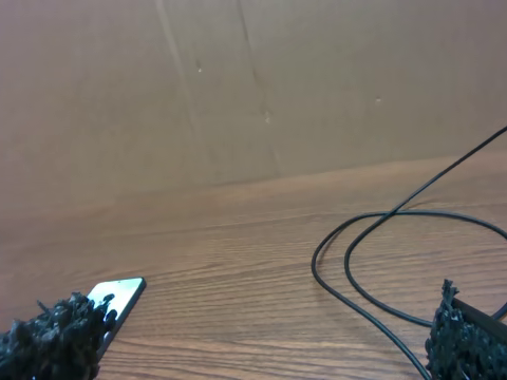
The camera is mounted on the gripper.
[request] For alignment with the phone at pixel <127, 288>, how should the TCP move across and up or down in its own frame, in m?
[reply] left: 0.182 metres; down: 0.222 metres
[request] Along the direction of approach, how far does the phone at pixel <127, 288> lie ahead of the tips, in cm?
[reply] 26.6 centimetres
